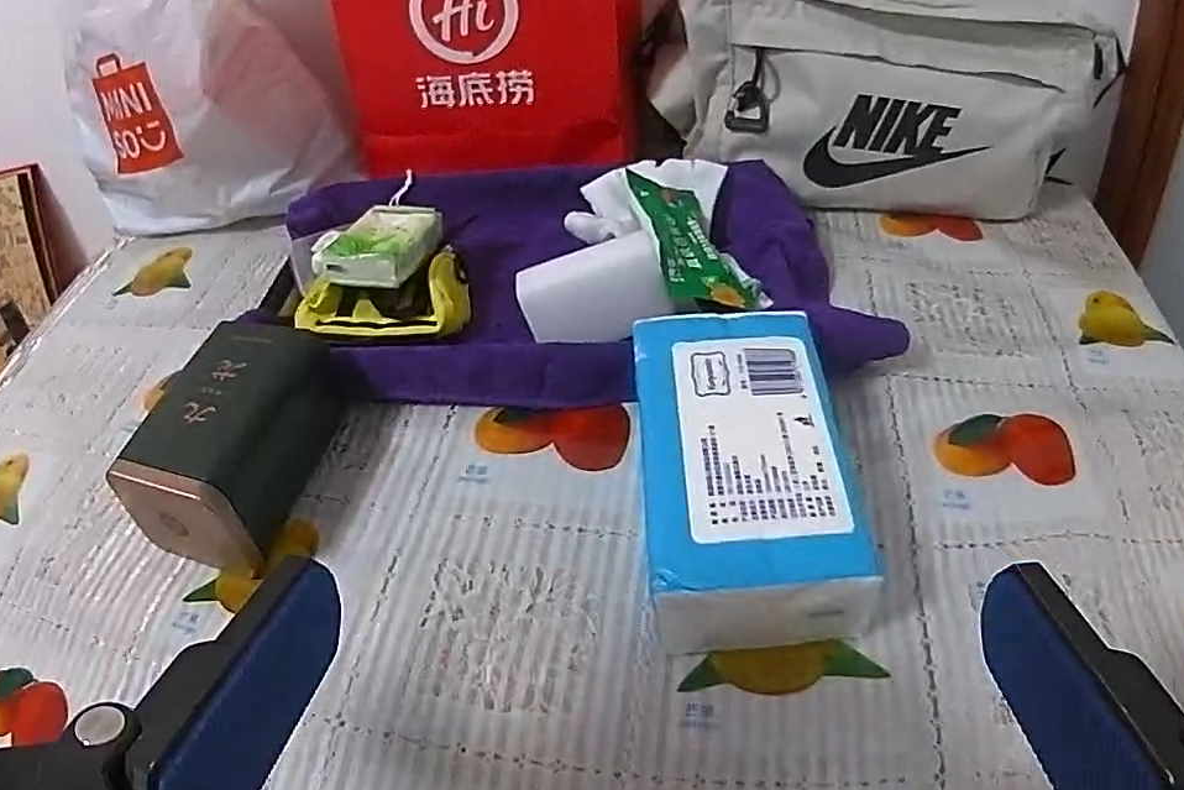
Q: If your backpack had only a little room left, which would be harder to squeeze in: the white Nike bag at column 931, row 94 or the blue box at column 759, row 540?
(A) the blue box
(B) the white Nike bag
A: (B) the white Nike bag
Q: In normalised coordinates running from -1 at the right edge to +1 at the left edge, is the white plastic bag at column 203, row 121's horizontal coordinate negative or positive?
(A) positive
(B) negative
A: (A) positive
